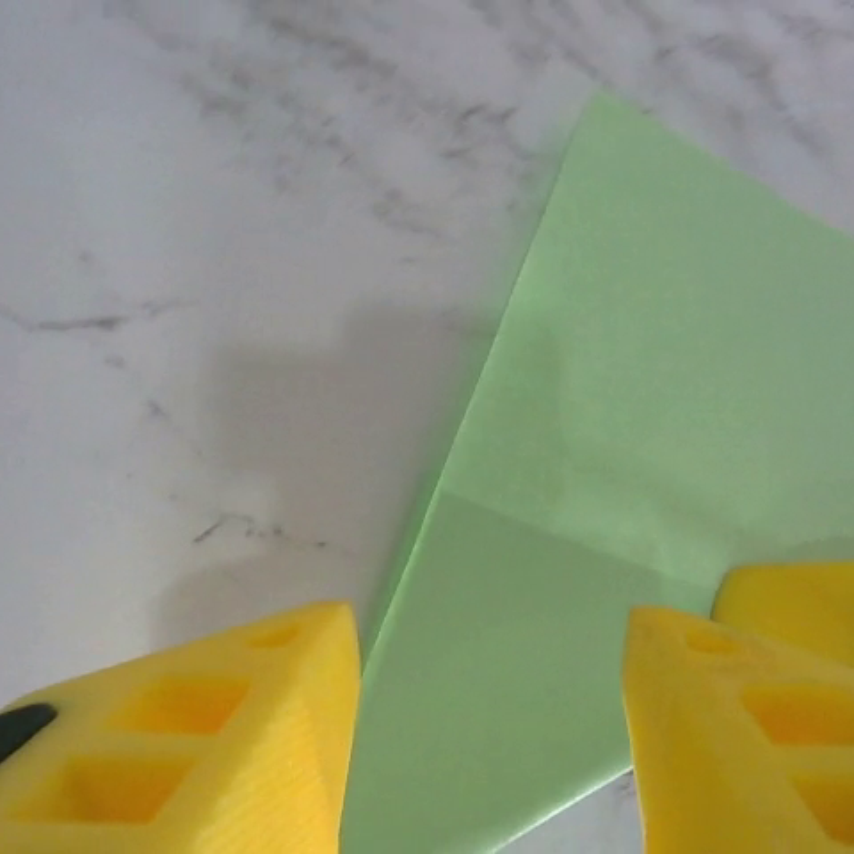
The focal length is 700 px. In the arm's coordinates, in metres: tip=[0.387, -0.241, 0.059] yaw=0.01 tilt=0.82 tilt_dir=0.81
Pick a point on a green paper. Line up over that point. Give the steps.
Green paper: pixel (675, 422)
Where the gripper would land: (339, 582)
Gap right in the image ≈ 0.074 m
Gap up in the image ≈ 0.033 m
Image right, in the arm's axes = (cos(yaw), sin(yaw)) = (cos(0.01), sin(0.01)) = (1.000, 0.010)
Image up, in the arm's axes = (-sin(yaw), cos(yaw)) = (-0.010, 1.000)
Move = gap right × image right + gap up × image up = 0.074 × (1.000, 0.010) + 0.033 × (-0.010, 1.000) = (0.074, 0.034) m
Target = tip + move = (0.387, -0.241) + (0.074, 0.034) = (0.461, -0.207) m
Distance to move = √(0.074² + 0.034²) = 0.081 m
Lined up to begin with (within 0.02 m)? 0.081 ≥ 0.02, so no
